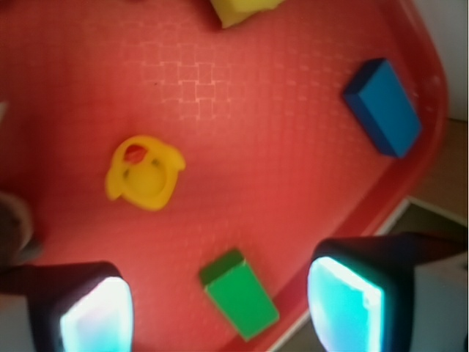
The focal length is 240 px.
Question: I'm wondering whether the blue block at pixel [382, 108] is less wide than 1.8 centimeters.
Answer: No

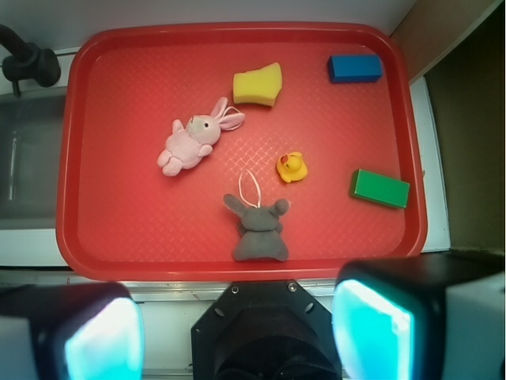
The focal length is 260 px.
Question: I'm wondering whether the red tray is less wide than 20 centimeters.
Answer: No

